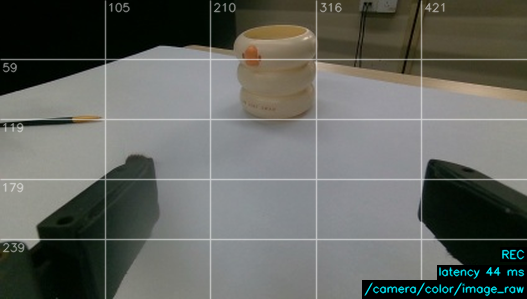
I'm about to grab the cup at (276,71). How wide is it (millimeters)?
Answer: 95 mm
